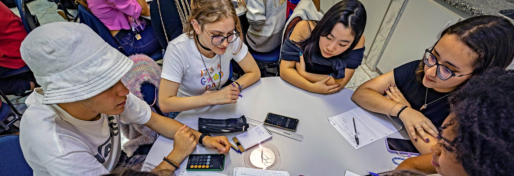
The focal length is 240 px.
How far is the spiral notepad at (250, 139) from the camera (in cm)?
115.4
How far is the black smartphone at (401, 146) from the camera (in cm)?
117.6
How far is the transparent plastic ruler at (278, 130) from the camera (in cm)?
119.6
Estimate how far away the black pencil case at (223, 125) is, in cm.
118.6
